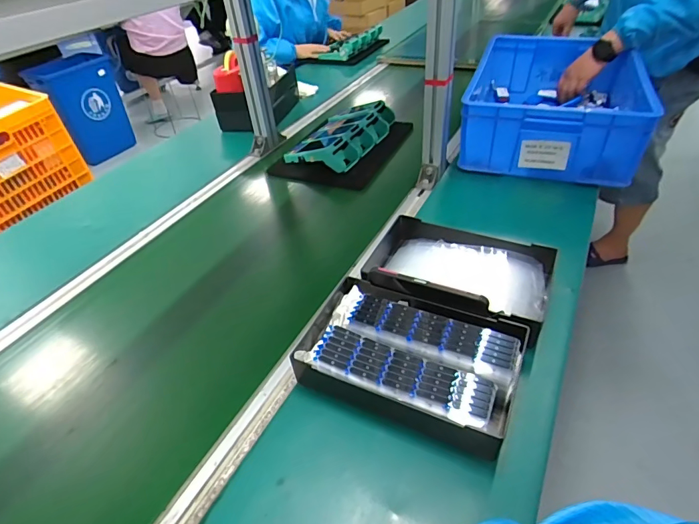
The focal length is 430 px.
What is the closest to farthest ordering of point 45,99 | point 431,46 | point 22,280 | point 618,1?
point 431,46 < point 22,280 < point 618,1 < point 45,99

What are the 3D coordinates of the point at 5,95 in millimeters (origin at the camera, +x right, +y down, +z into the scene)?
(-1335, -646, 1669)

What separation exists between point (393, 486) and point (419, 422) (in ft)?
0.246

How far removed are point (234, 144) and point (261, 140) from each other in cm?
13.9

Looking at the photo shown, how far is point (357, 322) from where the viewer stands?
21.70 inches

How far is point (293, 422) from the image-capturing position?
51.5 centimetres

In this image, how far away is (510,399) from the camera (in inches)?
19.36

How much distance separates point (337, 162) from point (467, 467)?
67.5cm

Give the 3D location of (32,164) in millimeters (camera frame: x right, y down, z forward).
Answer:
(-1054, -324, 1429)

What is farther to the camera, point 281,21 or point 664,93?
point 281,21

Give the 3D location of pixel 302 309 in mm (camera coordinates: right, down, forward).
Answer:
(-78, 78, 714)

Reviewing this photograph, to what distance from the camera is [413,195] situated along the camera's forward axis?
0.878 m

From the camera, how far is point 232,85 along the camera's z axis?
1108mm

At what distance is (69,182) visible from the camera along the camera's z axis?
1543 mm

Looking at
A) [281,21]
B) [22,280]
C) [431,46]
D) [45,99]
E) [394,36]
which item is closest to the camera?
[431,46]

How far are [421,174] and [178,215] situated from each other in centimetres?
51.6

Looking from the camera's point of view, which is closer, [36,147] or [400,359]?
[400,359]

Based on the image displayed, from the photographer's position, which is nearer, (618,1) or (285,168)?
(285,168)

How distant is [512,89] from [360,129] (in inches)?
19.02

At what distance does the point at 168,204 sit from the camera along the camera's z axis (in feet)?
3.290

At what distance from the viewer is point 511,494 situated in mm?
434

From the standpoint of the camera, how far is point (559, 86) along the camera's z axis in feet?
3.640

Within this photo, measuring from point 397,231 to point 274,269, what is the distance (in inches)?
9.33
